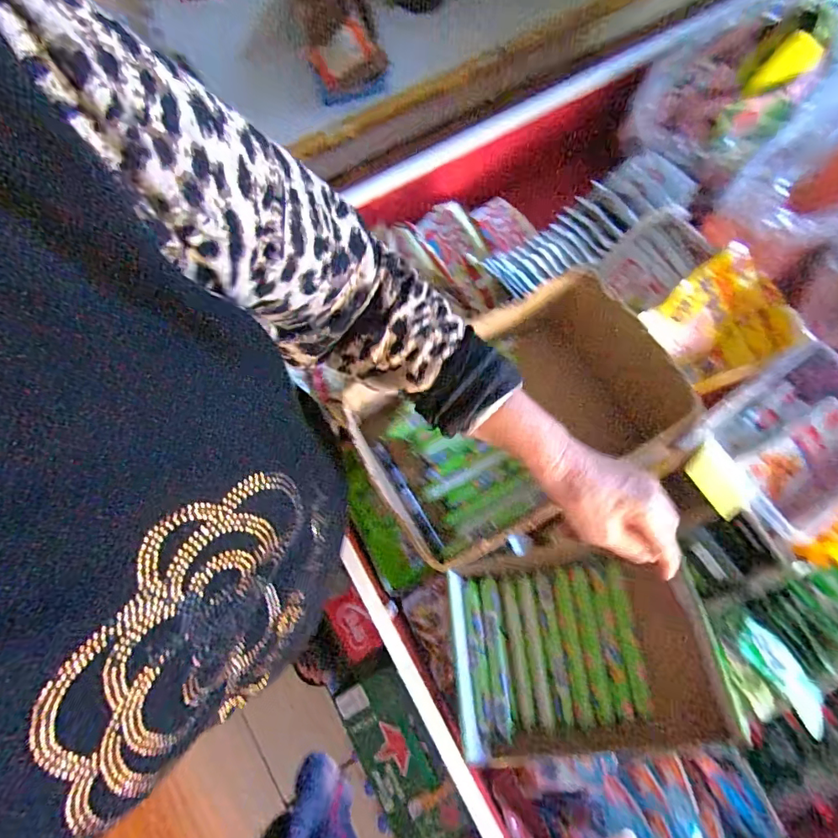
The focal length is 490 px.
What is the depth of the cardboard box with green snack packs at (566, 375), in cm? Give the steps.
Endpoints: (392, 515), (672, 362)
Physical span ≈ 35.5 cm
Apparent span = √((672 − 392)² + (515 − 362)²) = 319 px
Distance = focal length × physical span / apparent span = 490 × 35.5 / 319 = 54.5 cm
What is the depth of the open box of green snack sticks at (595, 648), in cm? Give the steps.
Endpoints: (454, 667), (717, 642)
Physical span ≈ 26.9 cm
Apparent span = √((717 − 454)² + (667 − 642)²) = 264 px
Distance = focal length × physical span / apparent span = 490 × 26.9 / 264 = 49.9 cm
